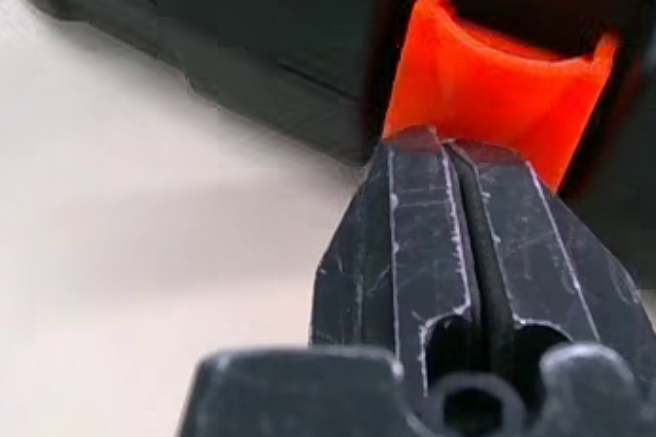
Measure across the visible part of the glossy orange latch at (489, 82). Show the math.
Actual size ≈ 2.7 cm
Edge pixels: (402, 53), (591, 118)
Apparent size = √((591 - 402)² + (118 - 53)²) = 200 px
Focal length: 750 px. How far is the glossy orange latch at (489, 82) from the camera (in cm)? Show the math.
Depth = focal length · actual size / apparent size = 750 · 2.7 / 200 = 10.1 cm
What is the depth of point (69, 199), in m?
0.14
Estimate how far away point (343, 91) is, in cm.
12.2
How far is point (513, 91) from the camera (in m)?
0.10
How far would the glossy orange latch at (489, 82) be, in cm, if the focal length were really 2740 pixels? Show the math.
Depth = focal length · actual size / apparent size = 2740 · 2.7 / 200 = 37.0 cm
